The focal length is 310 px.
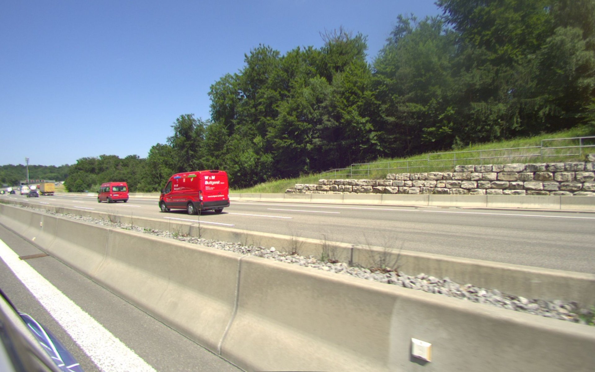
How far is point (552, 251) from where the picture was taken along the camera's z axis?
6.88 metres

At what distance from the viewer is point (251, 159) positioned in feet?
172

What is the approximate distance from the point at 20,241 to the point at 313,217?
1112 cm

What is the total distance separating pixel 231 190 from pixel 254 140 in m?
48.3

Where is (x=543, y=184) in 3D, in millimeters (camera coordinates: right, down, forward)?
(16550, -23, 20437)

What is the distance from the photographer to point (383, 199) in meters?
23.9

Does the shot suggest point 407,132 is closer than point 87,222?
No

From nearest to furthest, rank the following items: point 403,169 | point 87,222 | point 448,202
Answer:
point 87,222, point 448,202, point 403,169

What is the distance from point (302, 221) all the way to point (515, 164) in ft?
56.9

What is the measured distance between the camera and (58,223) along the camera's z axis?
730 cm

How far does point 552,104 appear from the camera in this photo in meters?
28.3

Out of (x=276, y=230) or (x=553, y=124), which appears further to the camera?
(x=553, y=124)

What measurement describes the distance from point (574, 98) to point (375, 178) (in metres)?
19.6

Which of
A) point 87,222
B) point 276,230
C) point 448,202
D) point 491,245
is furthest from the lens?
point 448,202

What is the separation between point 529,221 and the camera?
12.4m

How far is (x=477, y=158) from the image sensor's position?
85.4ft

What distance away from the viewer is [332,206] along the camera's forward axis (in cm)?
2474

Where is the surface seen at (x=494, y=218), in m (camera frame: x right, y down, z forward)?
(8.97, 1.45, 13.78)

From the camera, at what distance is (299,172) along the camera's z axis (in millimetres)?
43497

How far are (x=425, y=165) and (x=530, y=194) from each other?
317 inches

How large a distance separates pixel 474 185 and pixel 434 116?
48.1ft

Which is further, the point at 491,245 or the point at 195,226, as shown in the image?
the point at 195,226

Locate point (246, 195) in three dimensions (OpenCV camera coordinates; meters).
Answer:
(-2.33, 0.49, 15.43)
